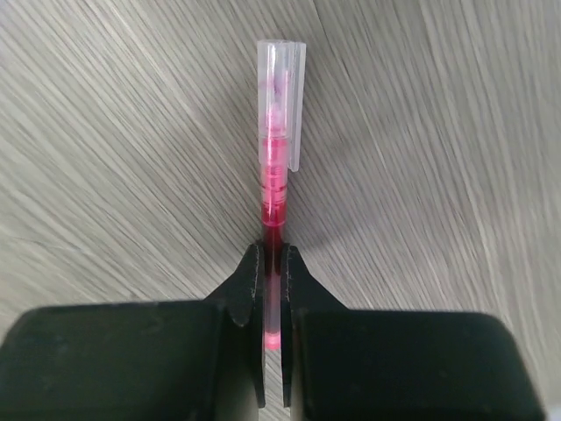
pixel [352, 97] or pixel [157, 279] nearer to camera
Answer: pixel [352, 97]
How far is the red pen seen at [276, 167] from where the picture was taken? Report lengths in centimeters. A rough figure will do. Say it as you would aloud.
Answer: twelve centimetres
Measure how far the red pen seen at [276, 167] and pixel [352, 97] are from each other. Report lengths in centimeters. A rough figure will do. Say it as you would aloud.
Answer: four centimetres
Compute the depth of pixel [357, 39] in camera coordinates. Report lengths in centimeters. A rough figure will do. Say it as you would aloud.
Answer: eleven centimetres
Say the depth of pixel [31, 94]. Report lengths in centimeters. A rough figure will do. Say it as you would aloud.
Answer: eleven centimetres
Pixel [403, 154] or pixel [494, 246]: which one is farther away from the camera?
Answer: pixel [494, 246]
